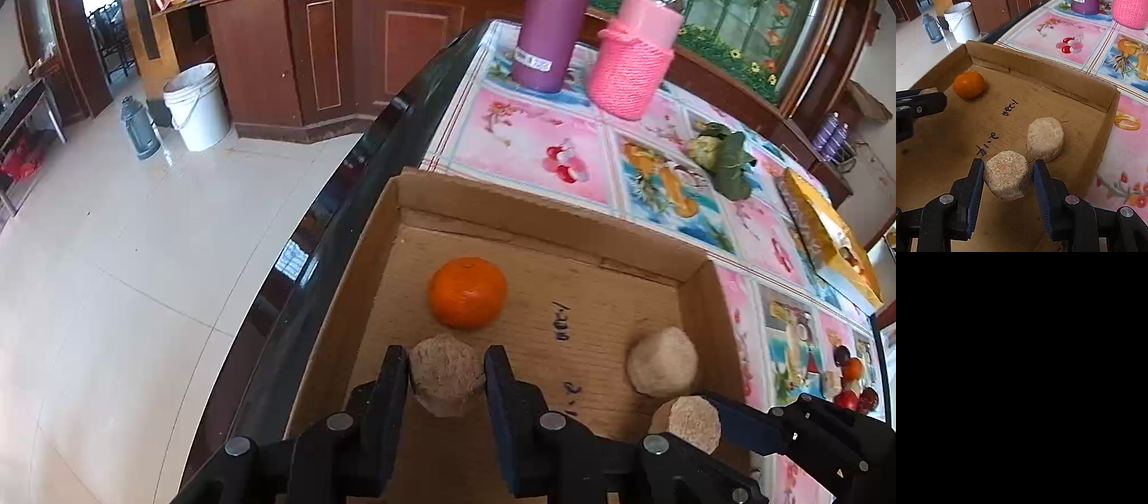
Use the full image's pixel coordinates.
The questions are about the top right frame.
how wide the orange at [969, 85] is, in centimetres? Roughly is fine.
Looks like 4 cm.
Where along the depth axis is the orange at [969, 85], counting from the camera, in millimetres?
Maybe 198 mm.
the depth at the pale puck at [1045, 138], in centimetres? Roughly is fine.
Maybe 14 cm.
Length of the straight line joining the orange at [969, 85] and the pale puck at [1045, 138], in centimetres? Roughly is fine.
Estimated: 10 cm.
